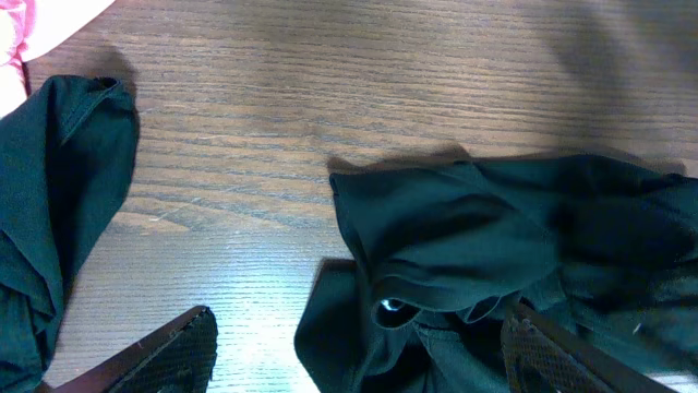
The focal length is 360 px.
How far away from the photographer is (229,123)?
263 millimetres

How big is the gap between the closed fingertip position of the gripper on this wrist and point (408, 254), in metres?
0.14

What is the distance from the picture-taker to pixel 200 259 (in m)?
0.26

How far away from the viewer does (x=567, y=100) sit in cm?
30.2

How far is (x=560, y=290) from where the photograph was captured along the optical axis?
26.1 cm

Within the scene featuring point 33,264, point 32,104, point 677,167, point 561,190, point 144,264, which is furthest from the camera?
point 677,167

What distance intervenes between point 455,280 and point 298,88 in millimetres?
177

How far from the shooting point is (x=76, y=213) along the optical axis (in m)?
0.23

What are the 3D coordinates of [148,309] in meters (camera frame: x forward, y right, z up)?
(0.261, -0.151, -0.083)

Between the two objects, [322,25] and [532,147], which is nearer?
[322,25]

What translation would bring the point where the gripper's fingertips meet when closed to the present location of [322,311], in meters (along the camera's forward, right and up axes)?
(0.176, -0.022, -0.054)

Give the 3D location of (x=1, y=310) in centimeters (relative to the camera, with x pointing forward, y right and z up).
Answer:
(21.1, -21.0, -6.8)

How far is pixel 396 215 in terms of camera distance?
0.824 feet

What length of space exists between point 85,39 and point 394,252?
260mm

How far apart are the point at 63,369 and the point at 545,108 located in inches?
16.77

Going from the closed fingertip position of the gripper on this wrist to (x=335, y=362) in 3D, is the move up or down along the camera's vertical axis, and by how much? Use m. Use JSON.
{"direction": "down", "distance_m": 0.079}

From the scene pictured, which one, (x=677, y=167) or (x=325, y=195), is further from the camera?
(x=677, y=167)

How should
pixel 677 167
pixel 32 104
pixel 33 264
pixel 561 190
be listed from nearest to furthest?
1. pixel 32 104
2. pixel 33 264
3. pixel 561 190
4. pixel 677 167

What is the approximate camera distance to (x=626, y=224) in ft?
0.76

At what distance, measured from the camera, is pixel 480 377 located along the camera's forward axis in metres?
0.23

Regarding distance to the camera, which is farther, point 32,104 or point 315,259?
point 315,259

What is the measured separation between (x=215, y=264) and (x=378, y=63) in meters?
0.20

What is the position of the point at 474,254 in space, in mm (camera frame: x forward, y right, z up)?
(236, 82, -39)

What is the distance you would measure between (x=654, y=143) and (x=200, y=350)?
0.40 meters

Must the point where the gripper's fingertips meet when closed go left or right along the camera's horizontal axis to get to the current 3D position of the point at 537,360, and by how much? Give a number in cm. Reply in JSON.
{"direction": "right", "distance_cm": 3.7}

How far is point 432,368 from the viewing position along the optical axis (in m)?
0.24

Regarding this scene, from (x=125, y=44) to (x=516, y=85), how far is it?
30.2 cm
